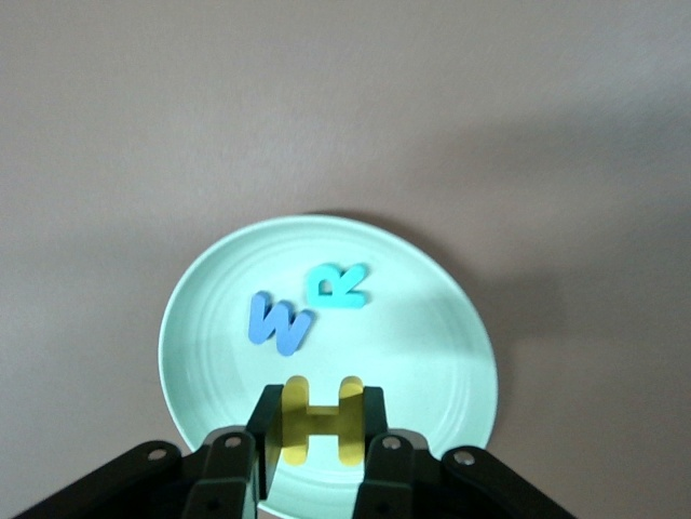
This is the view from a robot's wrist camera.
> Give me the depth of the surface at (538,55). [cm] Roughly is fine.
20 centimeters
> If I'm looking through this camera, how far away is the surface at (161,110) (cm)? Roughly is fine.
25 centimeters
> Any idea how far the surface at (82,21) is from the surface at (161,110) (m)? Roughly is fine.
0.07 meters
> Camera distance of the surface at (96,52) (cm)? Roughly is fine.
24 centimeters
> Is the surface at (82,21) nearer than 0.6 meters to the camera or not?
yep
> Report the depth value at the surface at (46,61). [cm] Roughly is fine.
25 centimeters
